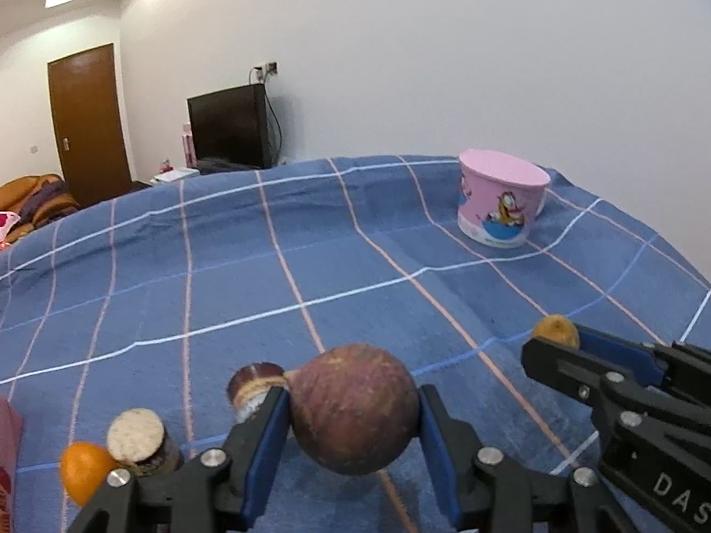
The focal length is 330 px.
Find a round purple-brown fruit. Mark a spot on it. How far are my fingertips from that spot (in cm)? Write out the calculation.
Where the fingertips would meet: at (351, 396), depth: about 13.1 cm
Round purple-brown fruit: at (354, 409), depth: about 9.6 cm
Ahead = object depth - fingertip depth = 9.6 - 13.1 = -3.5 cm
Right of the fingertips: about 0.1 cm
Down from the fingertips: about -0.5 cm
Distance = sqrt(ahead^2 + right^2 + down^2) = sqrt((-3.5)^2 + 0.1^2 + (-0.5)^2) = 3.5 cm
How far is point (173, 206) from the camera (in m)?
0.31
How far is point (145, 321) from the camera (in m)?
0.23
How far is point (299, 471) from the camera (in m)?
0.14
